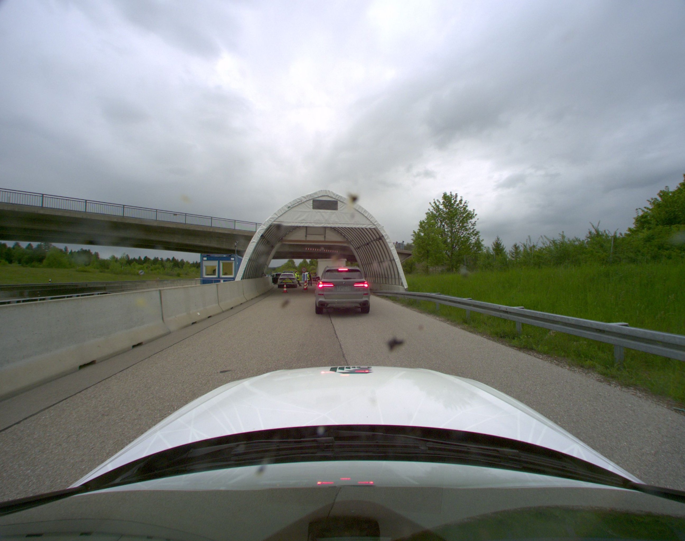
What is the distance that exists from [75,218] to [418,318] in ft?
98.8

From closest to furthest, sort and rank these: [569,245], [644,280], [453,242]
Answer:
[644,280] → [569,245] → [453,242]

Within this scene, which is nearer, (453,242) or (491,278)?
(491,278)

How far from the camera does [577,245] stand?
553 inches

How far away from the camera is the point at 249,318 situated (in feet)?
27.9

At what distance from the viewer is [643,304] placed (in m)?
5.70

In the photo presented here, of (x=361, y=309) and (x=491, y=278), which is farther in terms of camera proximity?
(x=491, y=278)

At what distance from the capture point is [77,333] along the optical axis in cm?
435

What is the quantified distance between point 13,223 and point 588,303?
3775cm

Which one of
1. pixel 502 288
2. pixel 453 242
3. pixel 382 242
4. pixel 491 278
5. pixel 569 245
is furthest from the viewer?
pixel 453 242

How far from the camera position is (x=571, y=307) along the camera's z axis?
6317 millimetres

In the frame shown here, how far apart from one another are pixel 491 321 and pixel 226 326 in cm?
768

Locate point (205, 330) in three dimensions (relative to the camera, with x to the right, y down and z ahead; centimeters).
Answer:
(-380, 162, 686)

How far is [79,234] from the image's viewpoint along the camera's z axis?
1081 inches

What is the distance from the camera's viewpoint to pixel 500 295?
31.3 ft

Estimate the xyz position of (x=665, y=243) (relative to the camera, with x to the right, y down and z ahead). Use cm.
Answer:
(1265, -100, 1019)

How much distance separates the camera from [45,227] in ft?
74.3

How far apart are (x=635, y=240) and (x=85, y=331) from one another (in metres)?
19.2

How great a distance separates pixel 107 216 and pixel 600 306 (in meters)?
33.5

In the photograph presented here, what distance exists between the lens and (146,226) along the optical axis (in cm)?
2593

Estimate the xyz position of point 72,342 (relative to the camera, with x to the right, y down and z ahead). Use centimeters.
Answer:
(-457, 120, 426)

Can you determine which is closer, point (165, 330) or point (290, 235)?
point (165, 330)

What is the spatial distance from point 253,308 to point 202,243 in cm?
2329
